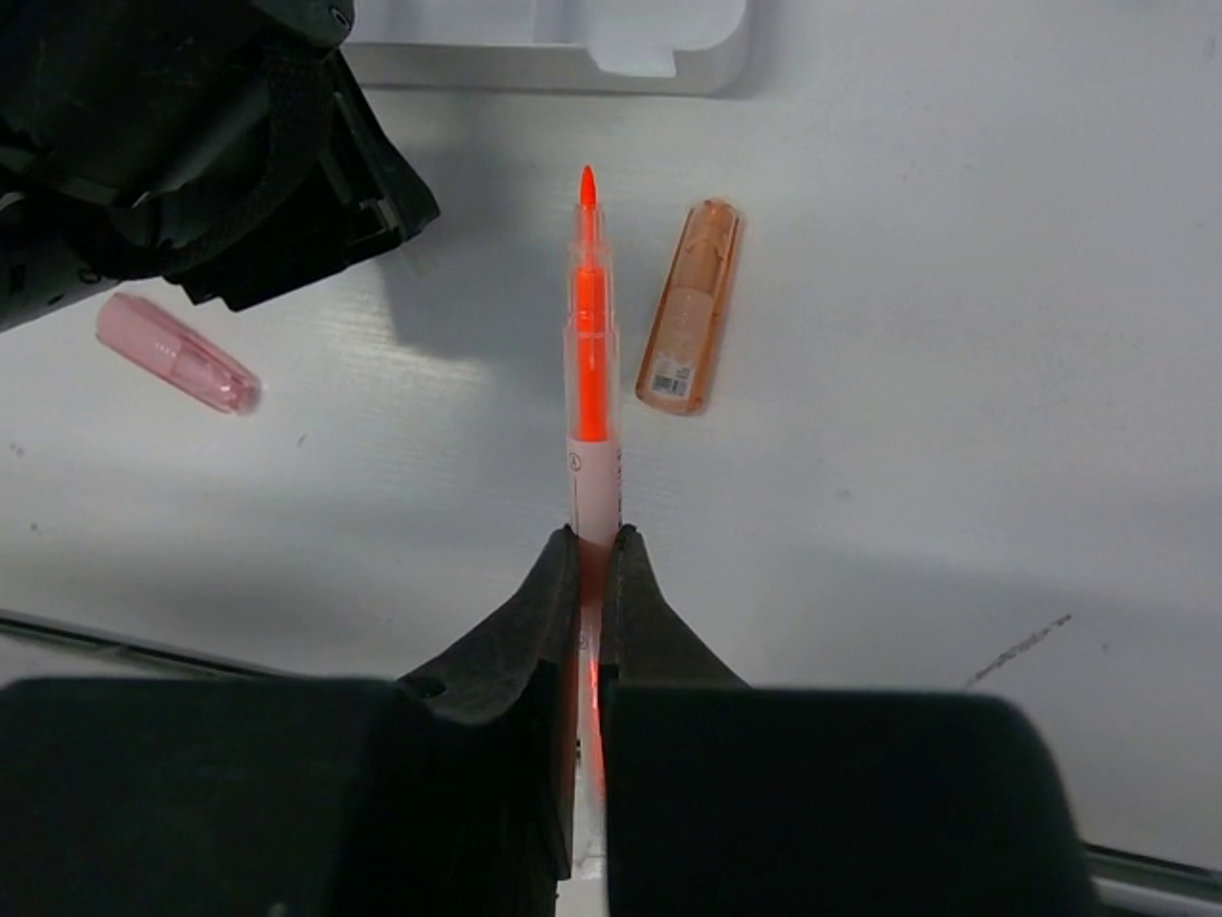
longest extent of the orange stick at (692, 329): 3.4 inches
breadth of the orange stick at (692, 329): 1.0 inches
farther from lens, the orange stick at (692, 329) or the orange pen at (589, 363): the orange stick
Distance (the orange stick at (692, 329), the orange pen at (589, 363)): 6.7 inches
